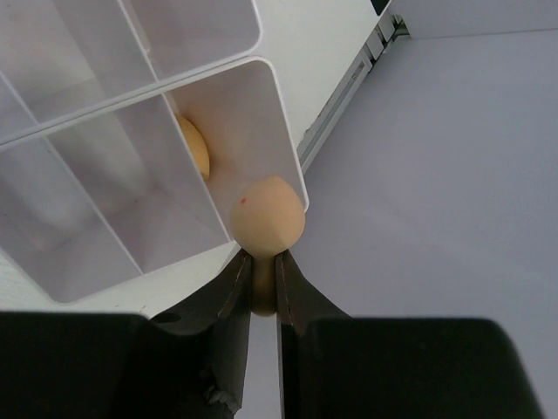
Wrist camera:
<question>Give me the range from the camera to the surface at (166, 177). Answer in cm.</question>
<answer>24.2 centimeters</answer>
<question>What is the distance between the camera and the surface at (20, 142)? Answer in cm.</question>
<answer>14.8 centimeters</answer>
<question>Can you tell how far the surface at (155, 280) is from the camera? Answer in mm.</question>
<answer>312 millimeters</answer>
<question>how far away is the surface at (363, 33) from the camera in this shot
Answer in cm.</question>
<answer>38.0 centimeters</answer>
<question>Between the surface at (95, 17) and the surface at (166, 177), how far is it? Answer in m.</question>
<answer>0.102 meters</answer>
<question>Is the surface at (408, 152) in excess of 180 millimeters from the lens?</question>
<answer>Yep</answer>
